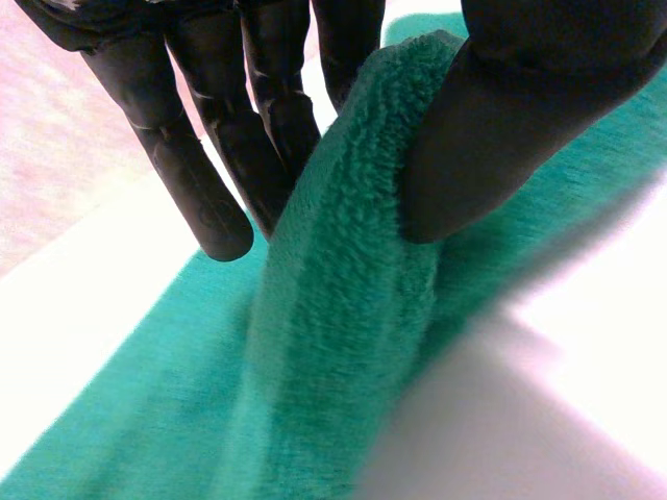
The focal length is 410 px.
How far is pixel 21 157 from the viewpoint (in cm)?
55.1

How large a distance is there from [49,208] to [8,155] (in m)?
0.082

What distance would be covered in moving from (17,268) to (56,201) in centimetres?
11.0

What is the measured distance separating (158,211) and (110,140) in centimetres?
19.9

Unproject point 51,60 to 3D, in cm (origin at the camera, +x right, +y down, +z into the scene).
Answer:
(-37.5, -25.5, 53.7)

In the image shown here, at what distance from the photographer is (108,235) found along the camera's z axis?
1.646ft

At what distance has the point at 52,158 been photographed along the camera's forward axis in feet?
1.865

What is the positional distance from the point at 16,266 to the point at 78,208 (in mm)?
117

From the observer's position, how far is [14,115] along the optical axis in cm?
53.4

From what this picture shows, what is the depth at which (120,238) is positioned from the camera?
1.570ft

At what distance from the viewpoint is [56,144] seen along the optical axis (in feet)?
1.858

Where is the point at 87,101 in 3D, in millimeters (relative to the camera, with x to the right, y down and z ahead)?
(-348, -214, 569)

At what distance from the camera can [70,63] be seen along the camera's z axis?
548 millimetres

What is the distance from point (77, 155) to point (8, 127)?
81 millimetres

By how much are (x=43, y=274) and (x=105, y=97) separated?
26.3 centimetres

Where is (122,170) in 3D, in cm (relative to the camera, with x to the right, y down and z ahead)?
(-32.2, -12.6, 61.7)

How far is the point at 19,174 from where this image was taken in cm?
55.5

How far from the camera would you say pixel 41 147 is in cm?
55.8
